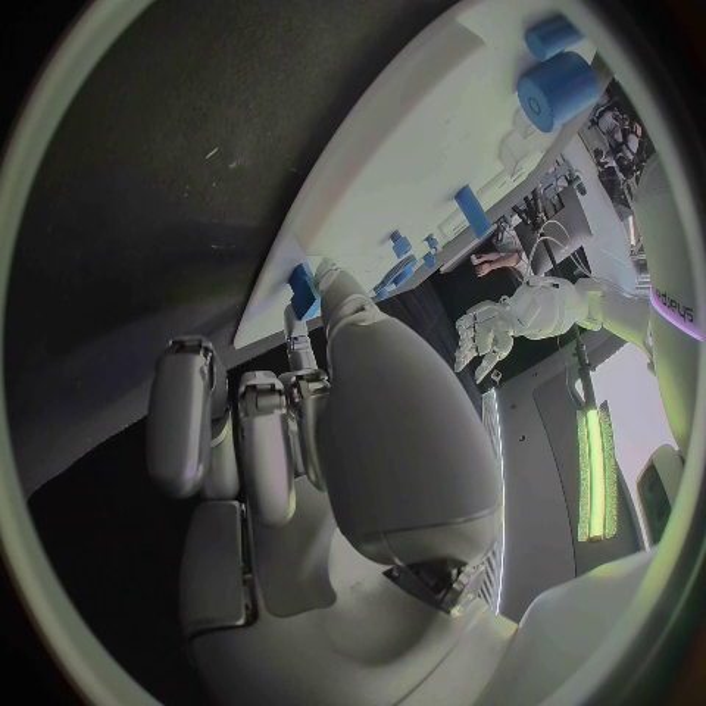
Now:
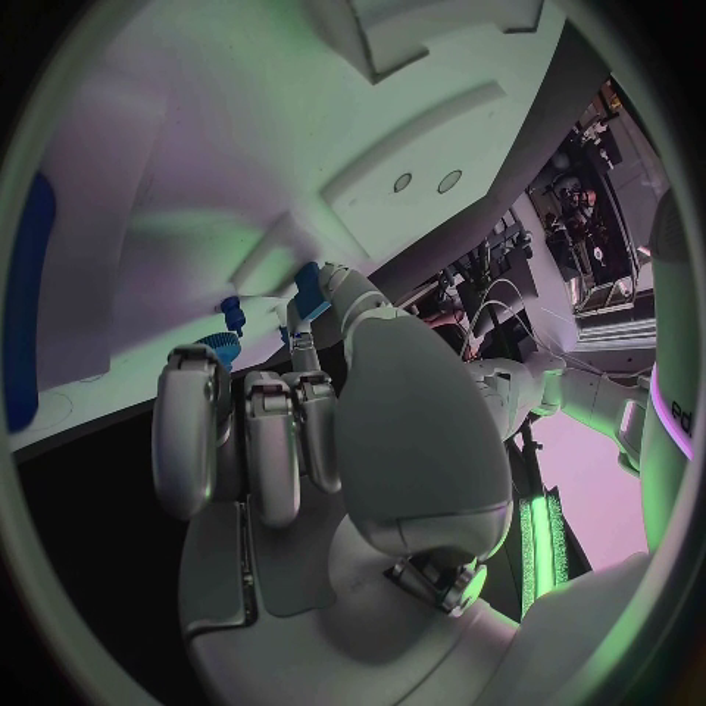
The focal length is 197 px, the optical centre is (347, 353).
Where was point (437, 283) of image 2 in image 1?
[495, 226]
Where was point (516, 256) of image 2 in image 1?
[569, 195]
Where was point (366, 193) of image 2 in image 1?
[483, 196]
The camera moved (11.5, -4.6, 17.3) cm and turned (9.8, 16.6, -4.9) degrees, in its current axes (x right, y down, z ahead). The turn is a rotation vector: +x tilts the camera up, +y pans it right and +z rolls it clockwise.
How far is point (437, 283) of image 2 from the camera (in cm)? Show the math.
In image 1: (495, 226)
Lens distortion: too large to triangulate
Depth by eye ≈ 136.8 cm
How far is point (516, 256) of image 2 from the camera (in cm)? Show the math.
In image 1: (569, 195)
Lens distortion: too large to triangulate
Depth by eye ≈ 99.5 cm
